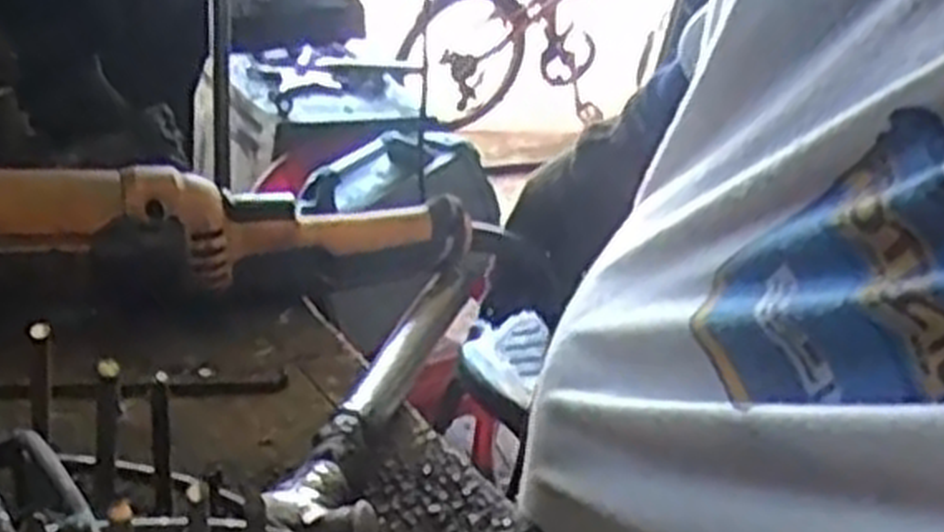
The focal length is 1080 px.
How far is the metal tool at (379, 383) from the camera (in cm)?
48.2
